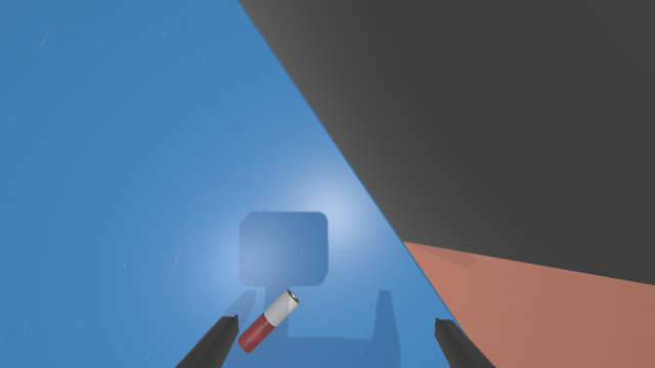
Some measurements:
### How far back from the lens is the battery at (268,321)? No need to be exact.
22 cm

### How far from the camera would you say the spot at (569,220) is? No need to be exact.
32 cm

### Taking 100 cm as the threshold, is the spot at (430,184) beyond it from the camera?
No

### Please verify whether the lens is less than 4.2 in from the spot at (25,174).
No

